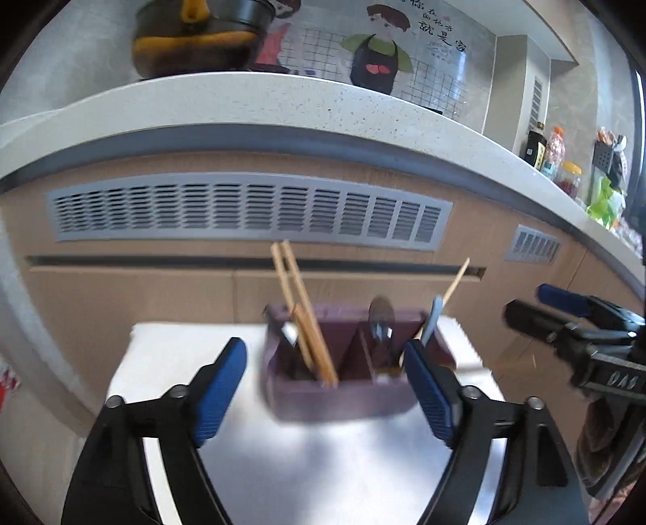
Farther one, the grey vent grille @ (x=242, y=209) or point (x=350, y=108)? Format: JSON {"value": "grey vent grille @ (x=242, y=209)"}
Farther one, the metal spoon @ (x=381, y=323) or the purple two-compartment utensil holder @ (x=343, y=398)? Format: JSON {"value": "metal spoon"}
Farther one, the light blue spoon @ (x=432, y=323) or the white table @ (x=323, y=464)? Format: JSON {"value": "light blue spoon"}
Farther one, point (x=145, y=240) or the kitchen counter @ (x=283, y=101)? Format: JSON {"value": "point (x=145, y=240)"}
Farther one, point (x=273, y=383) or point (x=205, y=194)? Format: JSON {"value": "point (x=205, y=194)"}
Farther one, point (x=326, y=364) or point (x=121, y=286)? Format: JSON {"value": "point (x=121, y=286)"}
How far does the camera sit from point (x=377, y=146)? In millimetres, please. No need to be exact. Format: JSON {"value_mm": 247}
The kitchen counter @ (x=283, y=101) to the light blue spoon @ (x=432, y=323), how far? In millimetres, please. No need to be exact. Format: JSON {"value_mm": 273}
